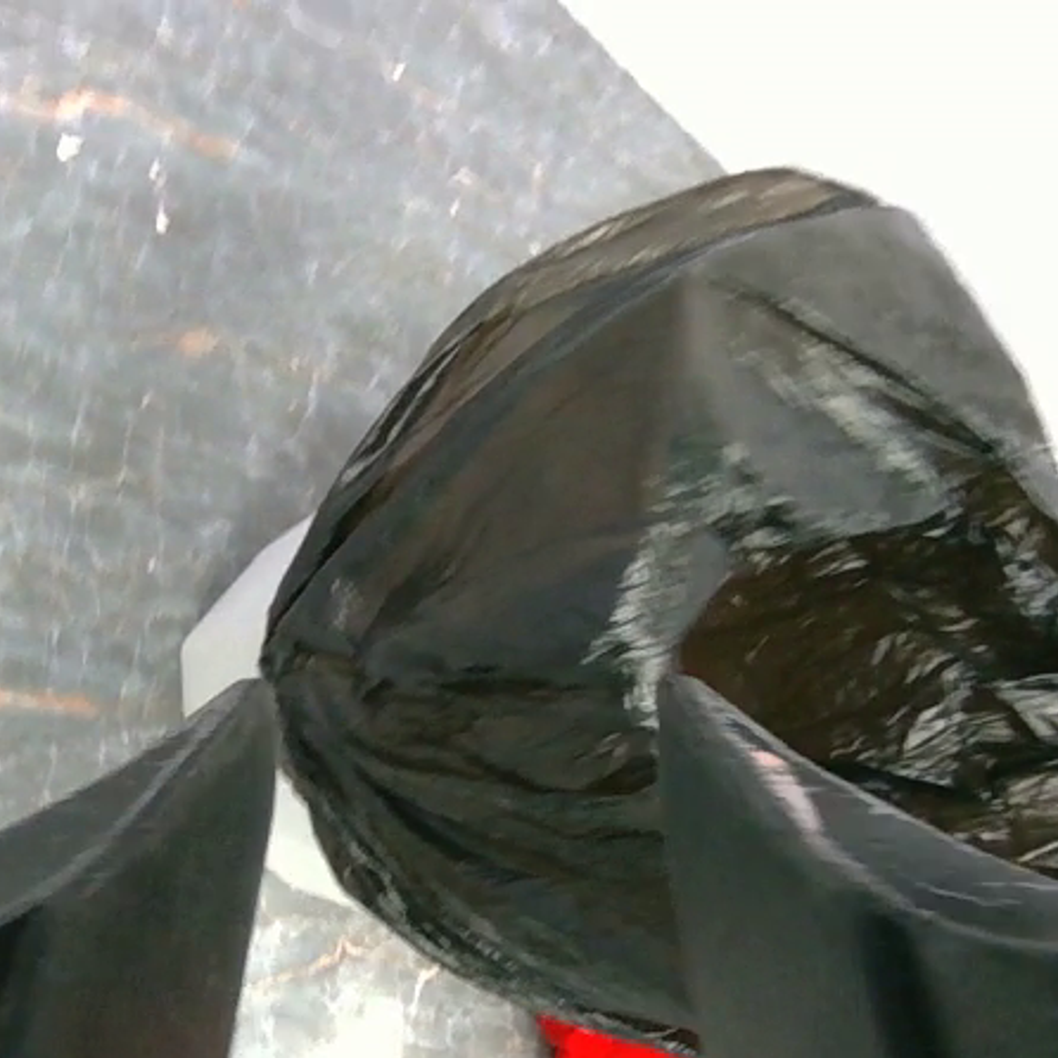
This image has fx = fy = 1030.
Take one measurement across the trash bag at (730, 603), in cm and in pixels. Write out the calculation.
Real size: about 23.2 cm
Edge pixels: (292, 779), (1056, 473)
Apparent size = sqrt((1056 - 292)^2 + (779 - 473)^2) = 823 px
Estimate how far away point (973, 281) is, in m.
0.816
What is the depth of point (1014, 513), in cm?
28.9
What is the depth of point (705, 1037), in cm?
11.6
